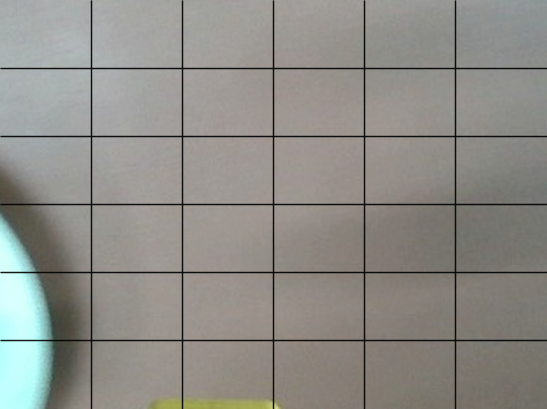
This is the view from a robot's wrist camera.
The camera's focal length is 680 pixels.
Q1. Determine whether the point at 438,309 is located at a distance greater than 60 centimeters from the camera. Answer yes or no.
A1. no

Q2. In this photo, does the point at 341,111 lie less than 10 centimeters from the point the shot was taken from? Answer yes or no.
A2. no

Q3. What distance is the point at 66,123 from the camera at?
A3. 30.7 centimeters

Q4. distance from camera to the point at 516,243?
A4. 32.6 centimeters

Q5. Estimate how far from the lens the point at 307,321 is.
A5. 33.1 centimeters

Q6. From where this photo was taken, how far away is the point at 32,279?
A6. 29.5 centimeters

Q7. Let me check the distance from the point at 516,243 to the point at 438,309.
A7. 4.8 centimeters

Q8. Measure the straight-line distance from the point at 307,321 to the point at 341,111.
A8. 10.2 centimeters

